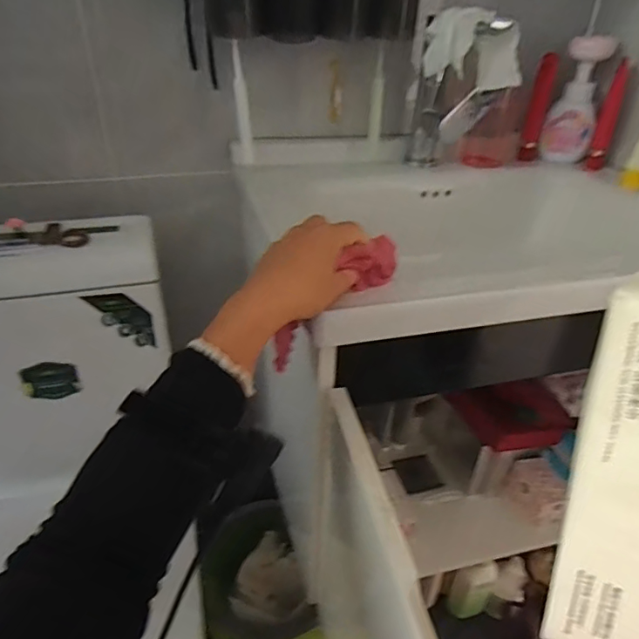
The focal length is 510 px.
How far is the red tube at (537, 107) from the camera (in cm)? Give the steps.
Endpoints: (551, 52), (525, 162)
Physical span: about 18.7 cm
Span in the image = sqrt((551 - 525)^2 + (162 - 52)^2) = 113 px
Depth = focal length * physical span / span in the image = 510 * 18.7 / 113 = 84.4 cm
